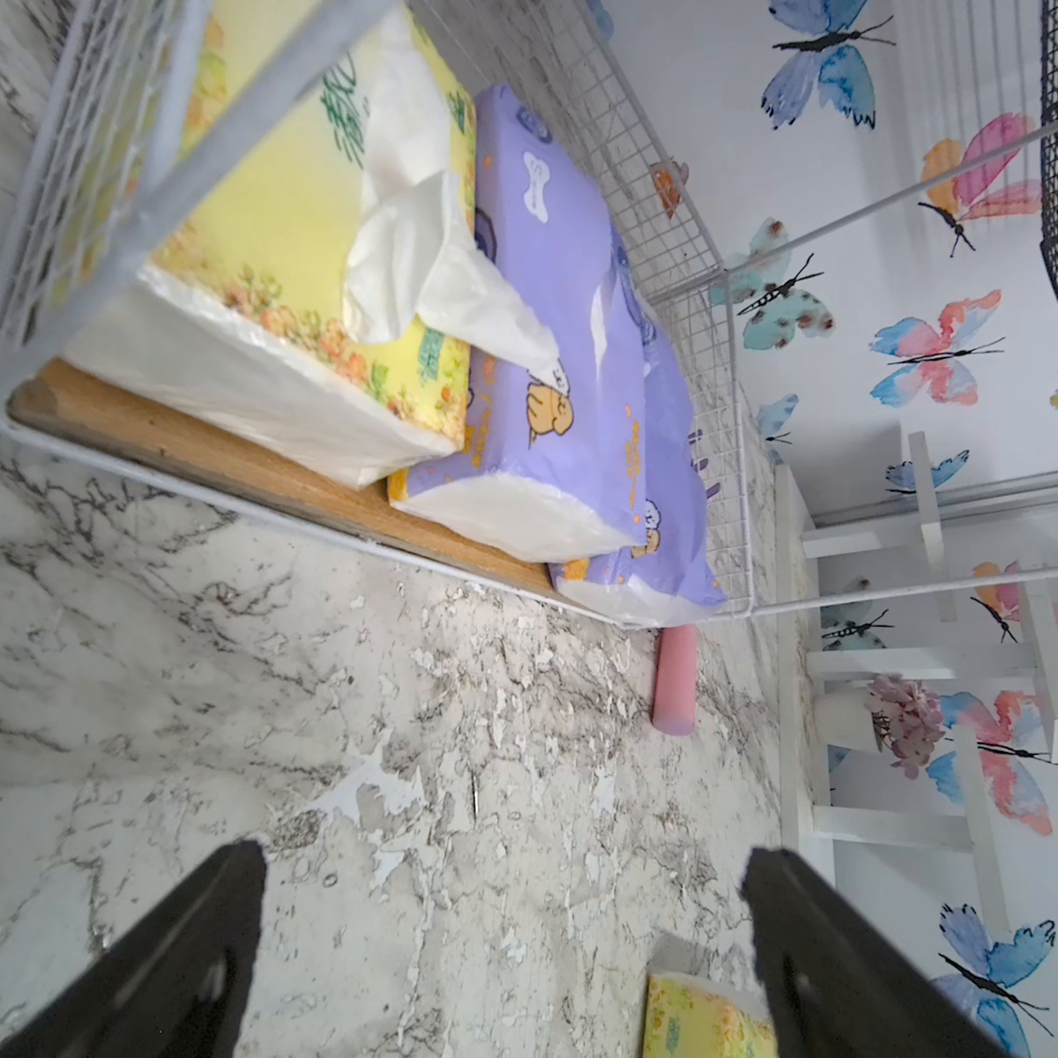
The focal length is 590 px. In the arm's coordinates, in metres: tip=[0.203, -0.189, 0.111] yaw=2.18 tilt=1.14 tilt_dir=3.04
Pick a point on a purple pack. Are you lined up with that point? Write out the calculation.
Purple pack: at (540, 490)
Going straight down, the gripper lands at: (181, 822)
Offset right in the picture ~ 0.061 m
Offset up in the picture ~ 0.086 m
Picture right, in the arm's axes = (cos(yaw), sin(yaw)) = (cos(2.18), sin(2.18)) = (-0.572, 0.820)
Picture up, in the arm's axes = (-sin(yaw), cos(yaw)) = (-0.820, -0.572)
Move = offset right * picture right + offset up * picture up = 0.061 * (-0.572, 0.820) + 0.086 * (-0.820, -0.572) = (-0.105, 0.001) m
Target = tip + move = (0.203, -0.189) + (-0.105, 0.001) = (0.098, -0.188) m
Distance to move = sqrt((-0.105)**2 + 0.001**2) = 0.105 m
Lined up (within 0.02 m)? 0.105 >= 0.02, so no
